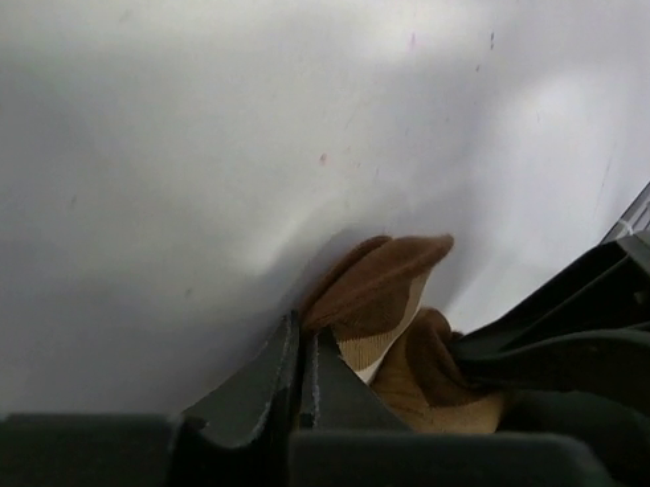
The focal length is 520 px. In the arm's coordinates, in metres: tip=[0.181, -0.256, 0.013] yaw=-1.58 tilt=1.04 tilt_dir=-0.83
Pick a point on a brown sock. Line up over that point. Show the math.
Brown sock: at (367, 297)
Going straight down, the gripper lands at: (308, 328)
Offset right in the image ≈ 0.016 m
Offset up in the image ≈ 0.008 m
Image right, in the arm's axes = (cos(yaw), sin(yaw)) = (cos(-1.58), sin(-1.58)) = (-0.009, -1.000)
Image up, in the arm's axes = (-sin(yaw), cos(yaw)) = (1.000, -0.009)
Move = offset right × image right + offset up × image up = 0.016 × (-0.009, -1.000) + 0.008 × (1.000, -0.009) = (0.008, -0.016) m
Target = tip + move = (0.181, -0.256) + (0.008, -0.016) = (0.189, -0.272) m
Length of the move = √(0.008² + (-0.016)²) = 0.018 m
Lined up already (within 0.02 m)? 0.018 < 0.02, so yes
